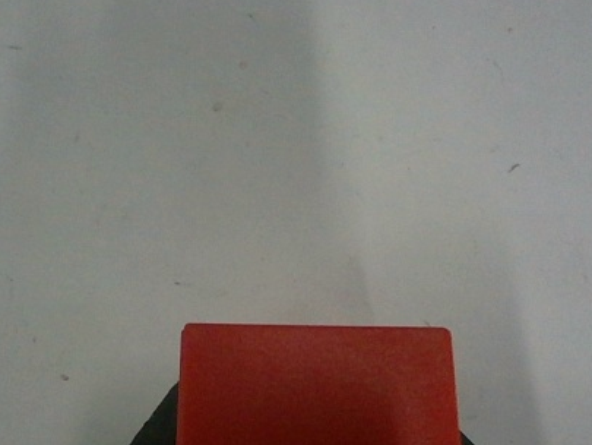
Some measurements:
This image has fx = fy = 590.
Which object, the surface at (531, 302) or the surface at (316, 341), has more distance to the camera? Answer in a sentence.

That would be the surface at (531, 302).

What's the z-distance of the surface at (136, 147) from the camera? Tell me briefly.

132 millimetres.

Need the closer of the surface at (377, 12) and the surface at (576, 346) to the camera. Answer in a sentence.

The surface at (576, 346) is nearer the lens.

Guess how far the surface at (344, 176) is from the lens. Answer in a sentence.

I'd estimate 133 millimetres.

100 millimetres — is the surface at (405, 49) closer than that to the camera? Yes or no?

no

